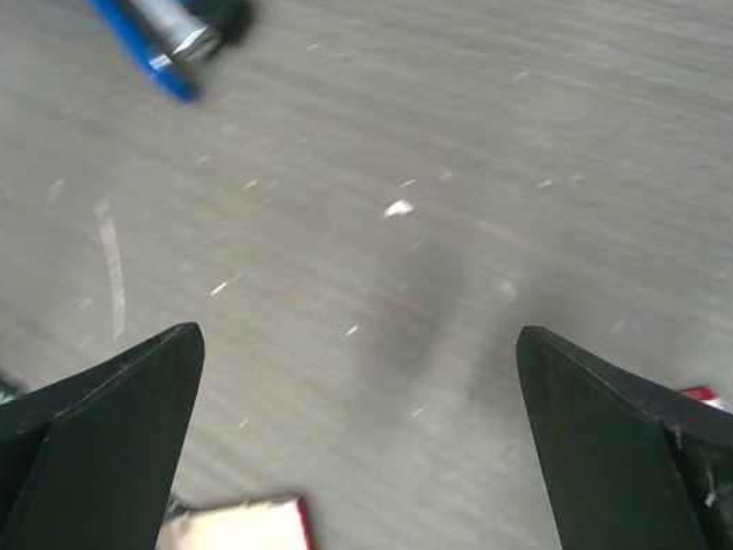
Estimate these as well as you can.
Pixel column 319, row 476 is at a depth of 27.3 cm.
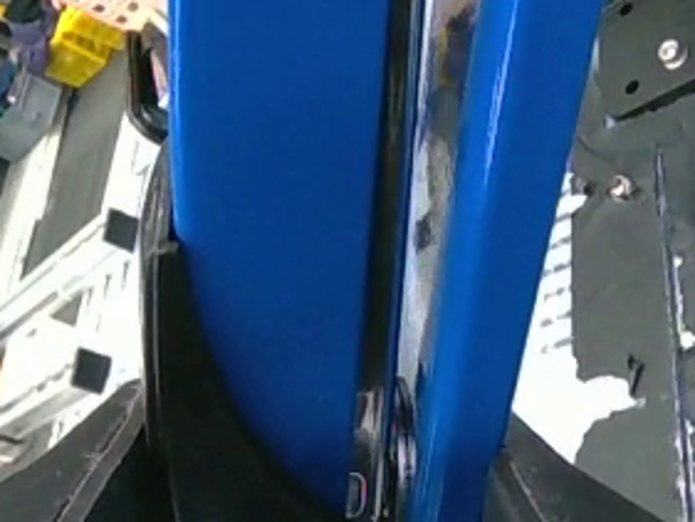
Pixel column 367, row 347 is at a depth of 11.6 cm.
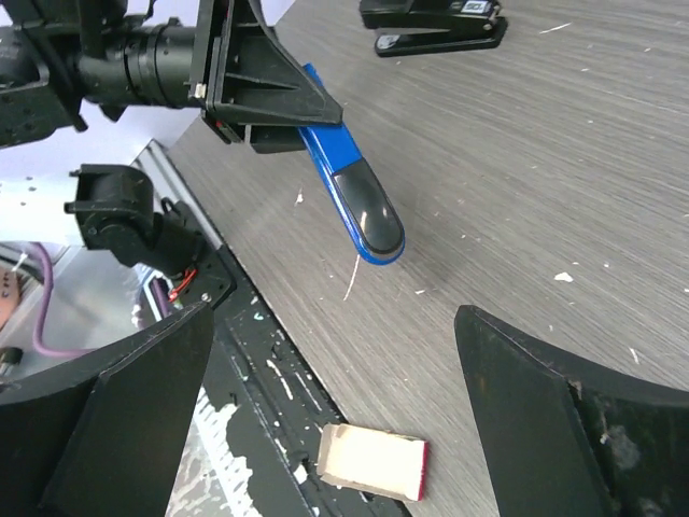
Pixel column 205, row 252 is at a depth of 50.8 cm.
